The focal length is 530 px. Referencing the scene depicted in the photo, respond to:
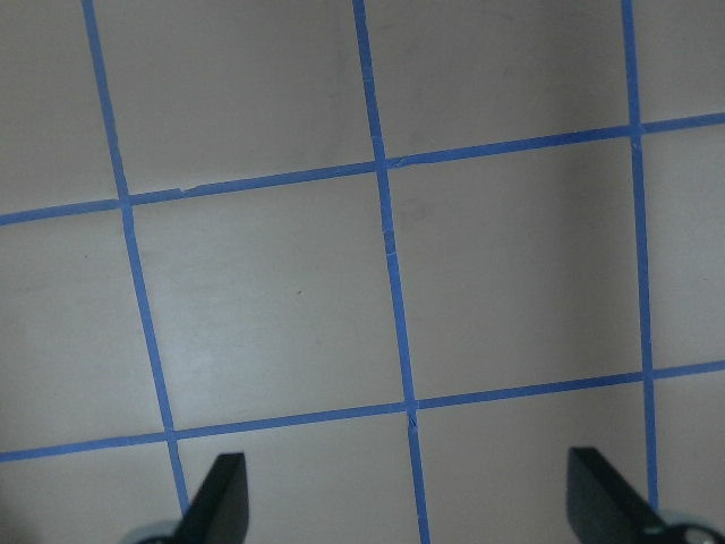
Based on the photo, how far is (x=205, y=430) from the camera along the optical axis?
0.53 meters

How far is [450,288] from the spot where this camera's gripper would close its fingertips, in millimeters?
359

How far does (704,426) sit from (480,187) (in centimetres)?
33.3

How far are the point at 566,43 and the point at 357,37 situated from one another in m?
0.19

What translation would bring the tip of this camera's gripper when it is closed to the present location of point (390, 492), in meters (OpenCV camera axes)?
(0.014, 0.169, 0.382)

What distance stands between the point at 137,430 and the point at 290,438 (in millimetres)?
156

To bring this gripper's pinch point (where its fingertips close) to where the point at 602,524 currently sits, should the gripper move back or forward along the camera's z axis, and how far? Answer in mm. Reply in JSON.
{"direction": "back", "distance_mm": 37}

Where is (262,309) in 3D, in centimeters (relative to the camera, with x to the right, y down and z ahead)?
(-10.0, 3.7, 51.4)

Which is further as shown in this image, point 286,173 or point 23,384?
point 23,384

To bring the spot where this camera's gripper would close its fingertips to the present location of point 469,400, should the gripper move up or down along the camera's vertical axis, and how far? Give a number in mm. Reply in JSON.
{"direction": "down", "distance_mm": 71}

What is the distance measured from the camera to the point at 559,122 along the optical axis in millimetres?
485

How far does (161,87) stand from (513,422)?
18.36 inches

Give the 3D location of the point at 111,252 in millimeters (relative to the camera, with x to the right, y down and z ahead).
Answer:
(-244, -19, 507)

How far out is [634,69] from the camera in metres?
0.48

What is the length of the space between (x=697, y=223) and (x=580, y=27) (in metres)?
0.21

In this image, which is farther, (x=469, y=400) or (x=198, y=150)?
(x=469, y=400)

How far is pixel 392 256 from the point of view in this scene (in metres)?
0.51

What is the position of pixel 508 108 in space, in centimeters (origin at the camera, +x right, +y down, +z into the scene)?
(13.1, -15.0, 48.3)

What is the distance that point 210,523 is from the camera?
0.369ft

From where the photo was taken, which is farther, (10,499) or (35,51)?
(10,499)

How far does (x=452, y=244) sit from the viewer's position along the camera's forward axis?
1.649 feet

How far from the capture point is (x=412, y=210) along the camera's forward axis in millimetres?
498

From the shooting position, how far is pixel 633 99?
0.48m

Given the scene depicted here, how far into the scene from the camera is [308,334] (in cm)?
51.8

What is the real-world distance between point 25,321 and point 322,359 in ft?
0.97
